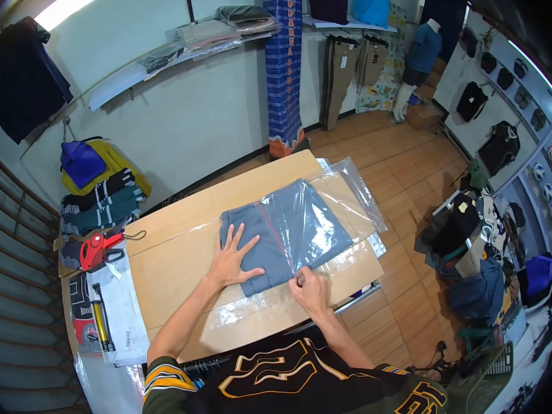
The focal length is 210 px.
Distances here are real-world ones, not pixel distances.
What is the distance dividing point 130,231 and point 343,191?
757 mm

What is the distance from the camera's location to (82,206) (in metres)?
0.731

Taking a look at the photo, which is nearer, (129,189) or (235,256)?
(235,256)

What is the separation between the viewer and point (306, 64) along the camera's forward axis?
61.53 inches

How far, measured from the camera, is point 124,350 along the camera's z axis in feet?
1.406

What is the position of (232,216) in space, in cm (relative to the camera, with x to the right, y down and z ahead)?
(-12.9, 2.8, 61.9)

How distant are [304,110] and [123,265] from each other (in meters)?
1.853

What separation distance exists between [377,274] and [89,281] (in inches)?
40.08

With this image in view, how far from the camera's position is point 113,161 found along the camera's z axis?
1.076 metres

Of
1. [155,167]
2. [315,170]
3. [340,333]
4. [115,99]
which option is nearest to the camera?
[340,333]

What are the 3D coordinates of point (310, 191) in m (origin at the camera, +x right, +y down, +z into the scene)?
(0.103, -0.047, 0.633)

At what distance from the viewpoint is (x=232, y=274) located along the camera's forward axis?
0.535m

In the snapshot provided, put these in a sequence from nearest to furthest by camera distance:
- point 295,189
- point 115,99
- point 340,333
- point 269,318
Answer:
point 340,333 → point 269,318 → point 295,189 → point 115,99

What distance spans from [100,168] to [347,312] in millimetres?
2000

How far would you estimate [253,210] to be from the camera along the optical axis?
62.0 centimetres

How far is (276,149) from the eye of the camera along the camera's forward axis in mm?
1743

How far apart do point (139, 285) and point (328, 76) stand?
75.67 inches

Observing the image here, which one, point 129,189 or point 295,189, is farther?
point 129,189

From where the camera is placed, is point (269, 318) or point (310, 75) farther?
point (310, 75)

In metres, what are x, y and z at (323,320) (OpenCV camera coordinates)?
(0.116, 0.266, 0.442)

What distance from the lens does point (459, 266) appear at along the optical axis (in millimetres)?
1110

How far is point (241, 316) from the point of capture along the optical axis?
518 mm

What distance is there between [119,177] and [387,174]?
214.2 cm
